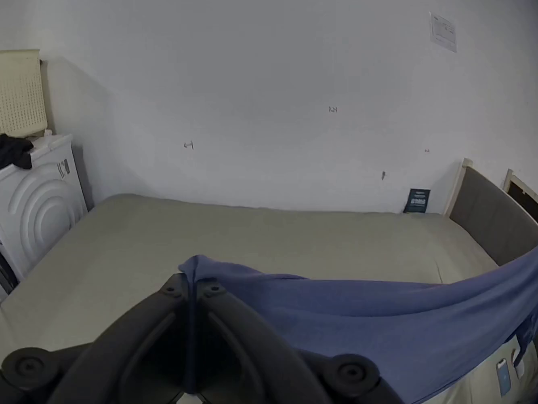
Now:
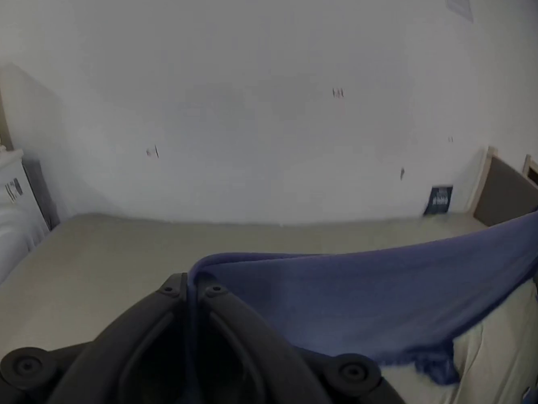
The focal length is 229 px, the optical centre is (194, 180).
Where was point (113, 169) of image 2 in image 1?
[154, 157]
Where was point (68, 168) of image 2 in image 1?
[111, 154]
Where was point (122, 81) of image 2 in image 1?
[170, 87]
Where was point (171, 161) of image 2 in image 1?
[204, 153]
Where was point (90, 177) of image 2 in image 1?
[131, 162]
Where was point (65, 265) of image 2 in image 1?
[115, 230]
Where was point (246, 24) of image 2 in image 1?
[271, 54]
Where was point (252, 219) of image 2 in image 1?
[263, 203]
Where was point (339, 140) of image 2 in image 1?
[333, 146]
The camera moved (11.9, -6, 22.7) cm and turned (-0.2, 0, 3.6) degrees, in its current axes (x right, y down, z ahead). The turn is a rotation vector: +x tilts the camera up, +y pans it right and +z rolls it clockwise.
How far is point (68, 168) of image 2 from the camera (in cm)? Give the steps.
In image 1: (111, 154)
Lens distortion: too large to triangulate
Estimated depth ≈ 93.3 cm
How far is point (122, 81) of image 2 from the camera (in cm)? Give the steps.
In image 1: (170, 87)
Lens distortion: too large to triangulate
Estimated depth ≈ 72.0 cm
